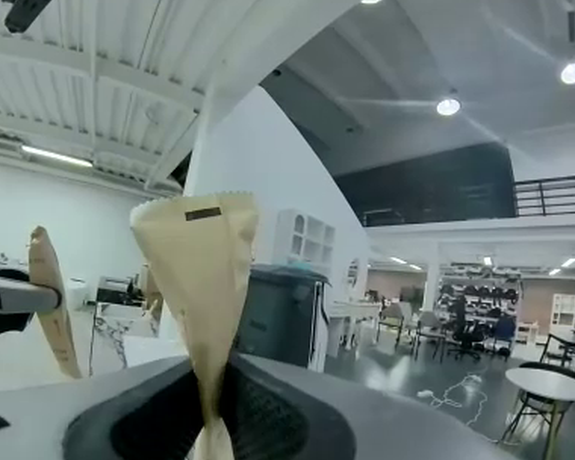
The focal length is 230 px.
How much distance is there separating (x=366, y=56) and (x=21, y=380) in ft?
26.435

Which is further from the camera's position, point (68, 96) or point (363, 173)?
point (363, 173)

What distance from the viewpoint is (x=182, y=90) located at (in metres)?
1.806

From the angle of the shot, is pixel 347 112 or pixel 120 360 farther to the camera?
pixel 347 112

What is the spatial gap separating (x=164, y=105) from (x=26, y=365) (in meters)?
3.085

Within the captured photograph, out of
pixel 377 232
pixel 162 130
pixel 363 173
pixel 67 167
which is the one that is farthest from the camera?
pixel 363 173

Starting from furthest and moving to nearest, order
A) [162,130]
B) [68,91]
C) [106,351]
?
[162,130] > [68,91] > [106,351]

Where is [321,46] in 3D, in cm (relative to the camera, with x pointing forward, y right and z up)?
(478.8, 104.4, 428.0)

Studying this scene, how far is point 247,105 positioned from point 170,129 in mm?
1072

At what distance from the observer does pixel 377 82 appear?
574.3cm

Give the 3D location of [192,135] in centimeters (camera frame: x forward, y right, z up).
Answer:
(225.1, -97.8, 105.8)

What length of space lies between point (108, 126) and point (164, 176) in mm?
1222

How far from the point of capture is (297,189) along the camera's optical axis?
3.426m

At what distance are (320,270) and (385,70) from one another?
17.700ft

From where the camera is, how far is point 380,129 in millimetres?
7147

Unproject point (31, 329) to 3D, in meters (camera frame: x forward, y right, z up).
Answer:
(1.562, -3.173, -1.294)

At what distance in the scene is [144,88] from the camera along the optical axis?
1.563 meters

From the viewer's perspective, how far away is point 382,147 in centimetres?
716.3

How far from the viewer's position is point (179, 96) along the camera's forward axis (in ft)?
5.857

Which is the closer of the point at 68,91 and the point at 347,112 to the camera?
the point at 68,91

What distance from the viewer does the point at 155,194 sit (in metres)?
4.375

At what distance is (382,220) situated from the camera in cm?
778.6

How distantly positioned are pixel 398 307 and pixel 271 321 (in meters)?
4.311
